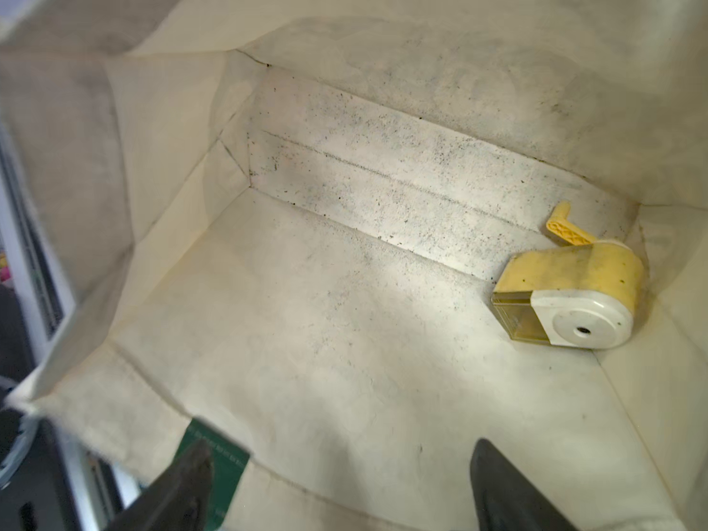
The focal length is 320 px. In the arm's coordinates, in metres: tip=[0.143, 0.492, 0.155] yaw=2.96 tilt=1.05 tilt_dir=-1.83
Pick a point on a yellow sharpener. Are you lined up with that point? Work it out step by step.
Yellow sharpener: at (566, 292)
Where the gripper would land, going straight down: (309, 485)
Offset right in the picture ≈ 0.158 m
Offset up in the picture ≈ 0.102 m
Picture right, in the arm's axes = (cos(yaw), sin(yaw)) = (cos(2.96), sin(2.96)) = (-0.984, 0.181)
Picture up, in the arm's axes = (-sin(yaw), cos(yaw)) = (-0.181, -0.984)
Move = offset right · picture right + offset up · picture up = 0.158 · (-0.984, 0.181) + 0.102 · (-0.181, -0.984) = (-0.174, -0.072) m
Target = tip + move = (0.143, 0.492) + (-0.174, -0.072) = (-0.031, 0.420) m
Length of the move = √((-0.174)² + (-0.072)²) = 0.188 m
Lined up (within 0.02 m)? 0.188 ≥ 0.02, so no
